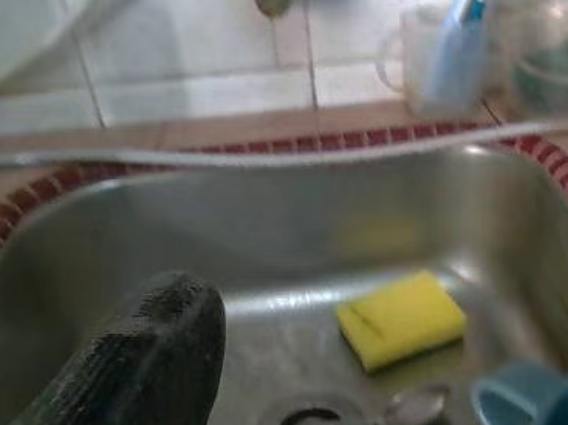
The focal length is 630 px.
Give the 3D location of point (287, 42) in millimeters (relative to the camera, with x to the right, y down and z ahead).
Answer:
(4, -148, 561)

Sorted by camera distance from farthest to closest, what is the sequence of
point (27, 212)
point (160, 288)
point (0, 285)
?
point (27, 212) > point (0, 285) > point (160, 288)

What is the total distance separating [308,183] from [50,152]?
0.21m

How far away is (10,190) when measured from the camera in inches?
19.81

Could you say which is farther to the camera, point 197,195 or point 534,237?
point 197,195

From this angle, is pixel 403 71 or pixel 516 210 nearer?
pixel 516 210

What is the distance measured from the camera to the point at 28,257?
18.65 inches

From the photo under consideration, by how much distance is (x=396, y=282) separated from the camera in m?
0.55

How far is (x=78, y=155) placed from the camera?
527 mm

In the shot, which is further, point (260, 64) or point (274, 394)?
point (260, 64)

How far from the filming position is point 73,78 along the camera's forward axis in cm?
57.4

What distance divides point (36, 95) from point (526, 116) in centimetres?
41.9

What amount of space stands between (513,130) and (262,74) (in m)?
0.23

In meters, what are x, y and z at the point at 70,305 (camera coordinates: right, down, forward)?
(-0.166, 0.074, 0.508)

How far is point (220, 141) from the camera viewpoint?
54.4cm

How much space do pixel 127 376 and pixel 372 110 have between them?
1.695 ft

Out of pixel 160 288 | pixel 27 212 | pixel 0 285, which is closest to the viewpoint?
pixel 160 288

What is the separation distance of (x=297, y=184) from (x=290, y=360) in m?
0.15

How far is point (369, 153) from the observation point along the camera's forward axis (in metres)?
0.50

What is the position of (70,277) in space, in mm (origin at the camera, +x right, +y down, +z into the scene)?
(-165, 52, 507)

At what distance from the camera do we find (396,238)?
554mm

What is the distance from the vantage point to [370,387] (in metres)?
0.49

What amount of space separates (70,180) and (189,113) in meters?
0.13
